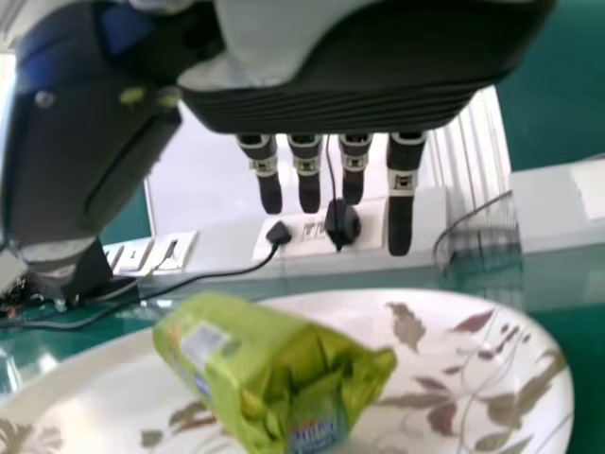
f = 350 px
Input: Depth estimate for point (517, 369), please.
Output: 129 mm.
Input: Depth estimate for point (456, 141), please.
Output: 488 mm.
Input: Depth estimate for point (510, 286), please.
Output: 282 mm.
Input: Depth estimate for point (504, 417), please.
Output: 107 mm.
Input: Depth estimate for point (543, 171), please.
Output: 411 mm.
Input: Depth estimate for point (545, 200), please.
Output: 387 mm.
